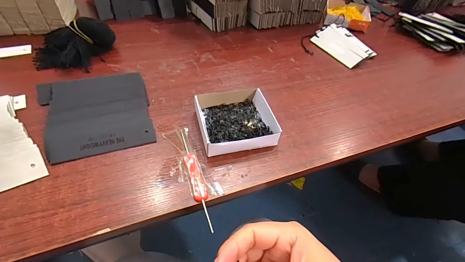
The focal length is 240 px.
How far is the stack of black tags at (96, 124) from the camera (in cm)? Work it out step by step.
Edges: (45, 124), (149, 103)
Physical span: about 15.0 cm
Span in pixels = sqrt((149 - 45)^2 + (124 - 103)^2) = 106 px
Depth = focal length * physical span / span in pixels = 240 * 15.0 / 106 = 34.0 cm
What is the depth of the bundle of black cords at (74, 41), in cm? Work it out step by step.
Edges: (35, 49), (112, 49)
Physical span: about 13.5 cm
Span in pixels = 112 - 35 = 77 px
Depth = focal length * physical span / span in pixels = 240 * 13.5 / 77 = 42.1 cm
